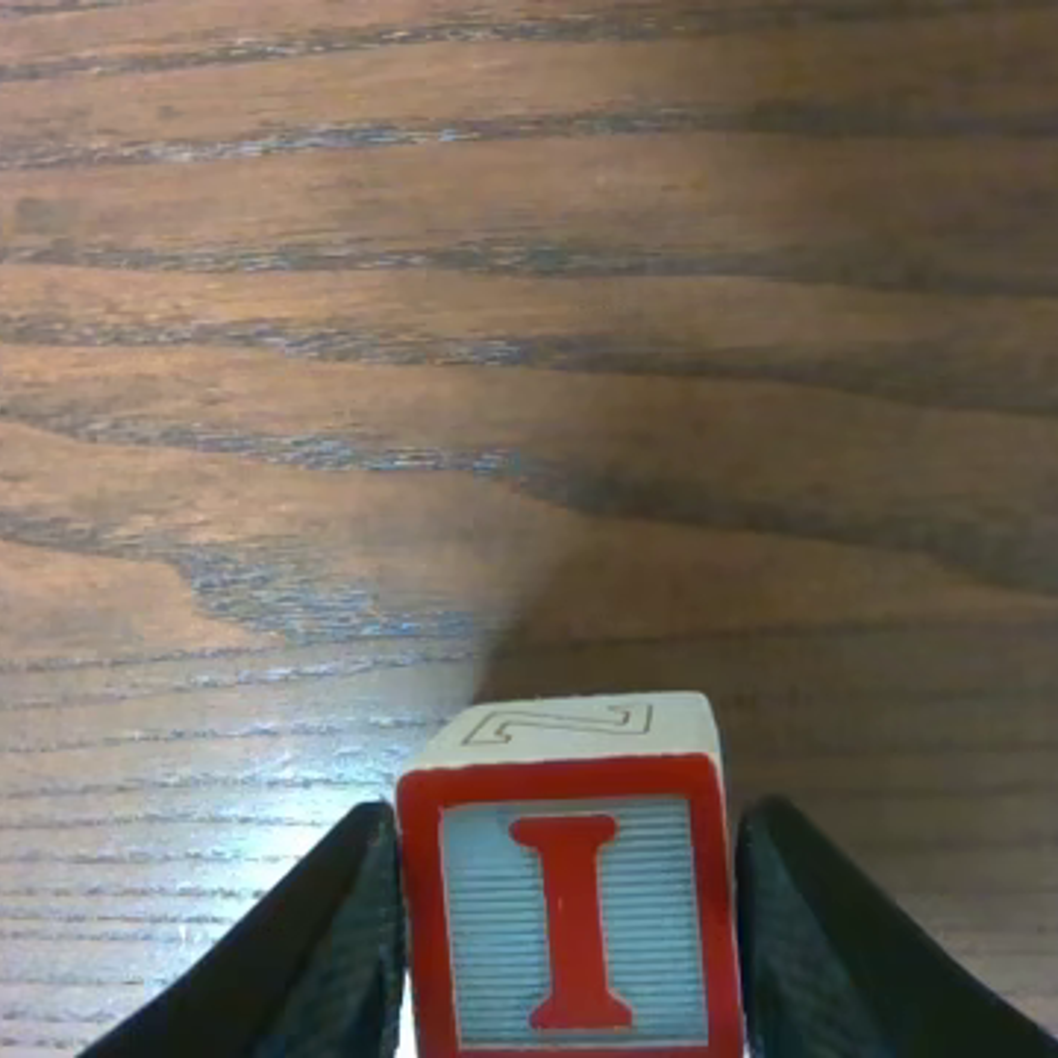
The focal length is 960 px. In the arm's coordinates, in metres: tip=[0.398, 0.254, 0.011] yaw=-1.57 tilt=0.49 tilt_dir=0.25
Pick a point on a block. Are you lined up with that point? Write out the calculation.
Block: pixel (562, 824)
Where the gripper would land: (556, 874)
Error right in the image ~ 0.003 m
Error up in the image ~ 0.009 m
Image right, in the arm's axes = (cos(yaw), sin(yaw)) = (cos(-1.57), sin(-1.57)) = (0.001, -1.000)
Image up, in the arm's axes = (-sin(yaw), cos(yaw)) = (1.000, 0.001)
Move = error right * image right + error up * image up = 0.003 * (0.001, -1.000) + 0.009 * (1.000, 0.001) = (0.009, -0.003) m
Target = tip + move = (0.398, 0.254) + (0.009, -0.003) = (0.407, 0.251) m
Length of the move = sqrt(0.009**2 + (-0.003)**2) = 0.009 m
Lined up (within 0.02 m)? 0.009 < 0.02, so yes
